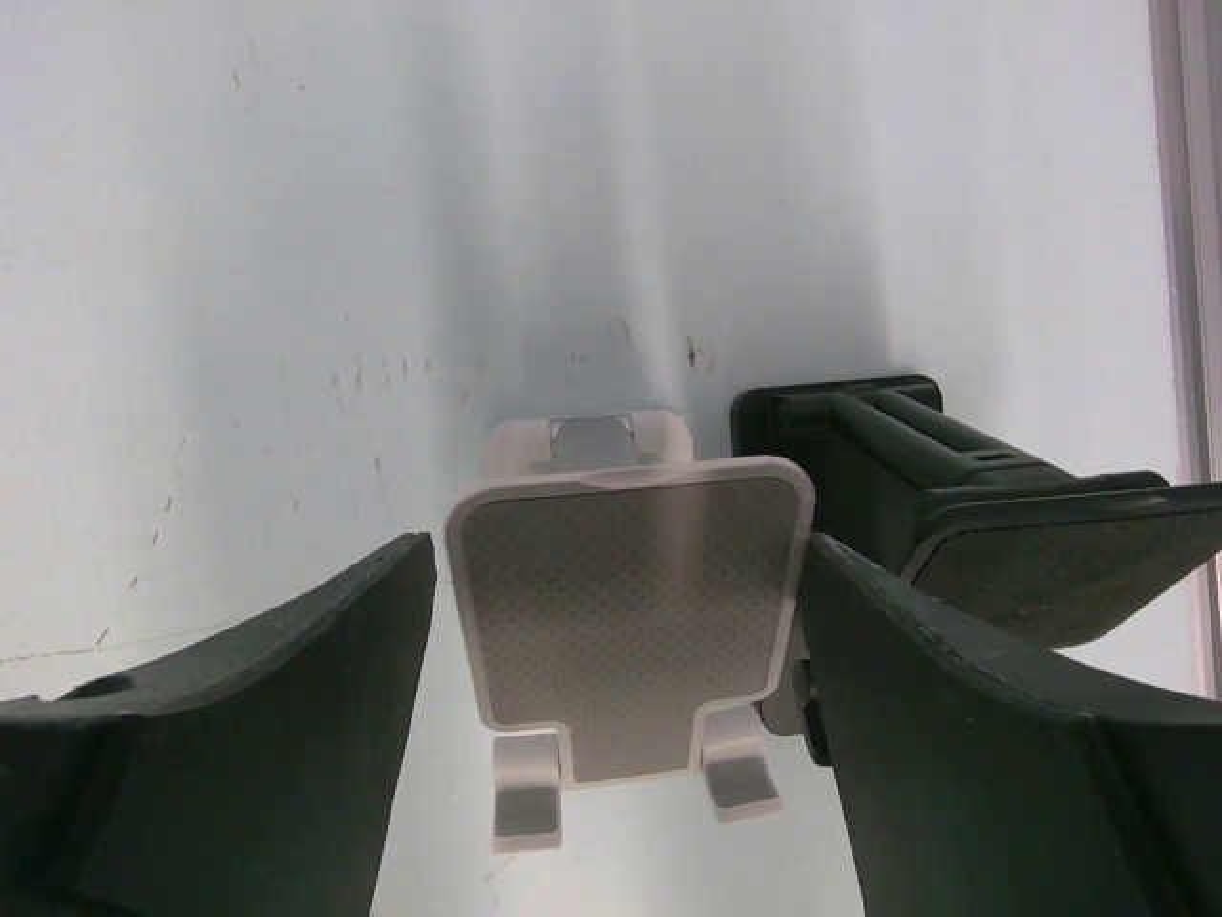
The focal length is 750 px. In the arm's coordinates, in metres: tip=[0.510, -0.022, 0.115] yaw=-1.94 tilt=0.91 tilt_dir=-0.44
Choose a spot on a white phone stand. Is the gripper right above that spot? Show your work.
White phone stand: pixel (631, 629)
Spot straight below the gripper: (613, 547)
Offset right in the picture ~ 0.003 m
Offset up in the picture ~ -0.015 m
Picture right, in the arm's axes = (cos(yaw), sin(yaw)) = (cos(-1.94), sin(-1.94)) = (-0.361, -0.933)
Picture up, in the arm's axes = (-sin(yaw), cos(yaw)) = (0.933, -0.361)
Move = offset right * picture right + offset up * picture up = 0.003 * (-0.361, -0.933) + (-0.015) * (0.933, -0.361) = (-0.015, 0.003) m
Target = tip + move = (0.510, -0.022) + (-0.015, 0.003) = (0.495, -0.019) m
Distance to move = sqrt((-0.015)**2 + 0.003**2) = 0.015 m
Lined up (within 0.02 m)? 0.015 < 0.02, so yes
